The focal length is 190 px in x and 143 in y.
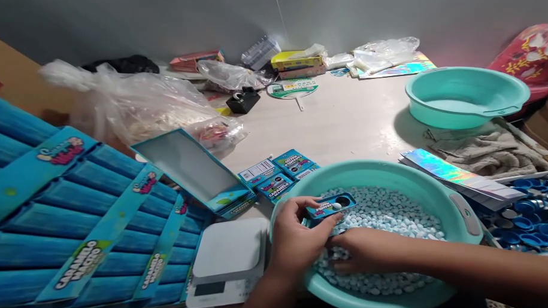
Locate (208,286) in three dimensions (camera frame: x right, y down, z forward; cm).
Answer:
(-11.6, 32.4, 37.6)

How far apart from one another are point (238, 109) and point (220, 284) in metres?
0.700

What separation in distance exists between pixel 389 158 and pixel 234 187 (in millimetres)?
401

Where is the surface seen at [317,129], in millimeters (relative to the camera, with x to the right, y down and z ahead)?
(150, -113, 652)

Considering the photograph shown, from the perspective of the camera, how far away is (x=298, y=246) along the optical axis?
0.227 m

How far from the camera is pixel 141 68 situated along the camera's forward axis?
971 millimetres

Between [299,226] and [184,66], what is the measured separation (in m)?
1.083

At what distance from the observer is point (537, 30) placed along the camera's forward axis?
590mm

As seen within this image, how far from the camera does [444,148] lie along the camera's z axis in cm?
41.1

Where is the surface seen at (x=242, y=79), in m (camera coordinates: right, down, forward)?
(-0.114, -0.412, 0.897)

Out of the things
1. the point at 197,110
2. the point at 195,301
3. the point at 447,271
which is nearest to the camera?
the point at 447,271

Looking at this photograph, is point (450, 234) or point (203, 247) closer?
point (450, 234)

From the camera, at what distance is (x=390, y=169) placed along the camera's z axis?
340mm

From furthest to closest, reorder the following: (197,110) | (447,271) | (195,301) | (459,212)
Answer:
(197,110), (195,301), (459,212), (447,271)

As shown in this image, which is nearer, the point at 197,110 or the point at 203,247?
the point at 203,247

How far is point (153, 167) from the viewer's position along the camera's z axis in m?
0.374

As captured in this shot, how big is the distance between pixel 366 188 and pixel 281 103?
590 mm

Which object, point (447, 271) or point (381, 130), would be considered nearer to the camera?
point (447, 271)

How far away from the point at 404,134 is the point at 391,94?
289mm

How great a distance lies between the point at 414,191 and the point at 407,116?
1.226 feet

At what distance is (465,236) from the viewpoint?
0.207 meters

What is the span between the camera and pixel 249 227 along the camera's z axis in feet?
1.383

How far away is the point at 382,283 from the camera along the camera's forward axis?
0.757ft
